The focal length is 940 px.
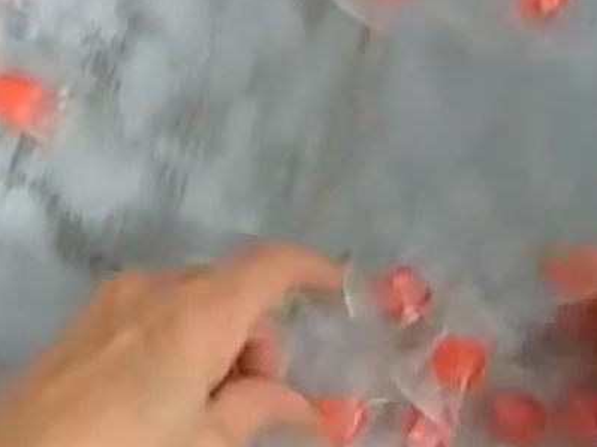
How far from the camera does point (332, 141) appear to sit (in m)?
0.381

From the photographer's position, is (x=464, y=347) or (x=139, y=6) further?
(x=139, y=6)

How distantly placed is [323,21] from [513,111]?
0.085m

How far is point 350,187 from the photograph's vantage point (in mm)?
378

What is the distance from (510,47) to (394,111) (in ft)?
0.181

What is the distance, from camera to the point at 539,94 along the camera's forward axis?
385mm

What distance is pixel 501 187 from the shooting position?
1.239ft

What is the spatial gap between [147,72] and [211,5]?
0.039m

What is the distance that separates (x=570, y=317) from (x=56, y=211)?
0.202 meters

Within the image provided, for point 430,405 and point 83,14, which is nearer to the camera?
point 430,405

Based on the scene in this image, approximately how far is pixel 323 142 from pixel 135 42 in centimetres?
8.6

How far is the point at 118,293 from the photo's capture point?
0.289 meters

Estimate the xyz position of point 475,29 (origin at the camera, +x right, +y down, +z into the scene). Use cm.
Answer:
(7.2, -7.9, 38.9)

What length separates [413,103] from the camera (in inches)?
15.12

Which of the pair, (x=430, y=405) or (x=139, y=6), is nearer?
(x=430, y=405)

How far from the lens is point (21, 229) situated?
37.4 centimetres

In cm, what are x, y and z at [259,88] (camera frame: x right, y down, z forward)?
(-1.5, -5.4, 38.7)

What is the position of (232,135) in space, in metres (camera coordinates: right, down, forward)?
(-0.026, -0.035, 0.383)

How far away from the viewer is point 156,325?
27.4 centimetres

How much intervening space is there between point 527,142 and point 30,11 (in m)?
0.207

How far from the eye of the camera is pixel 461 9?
38.9 centimetres
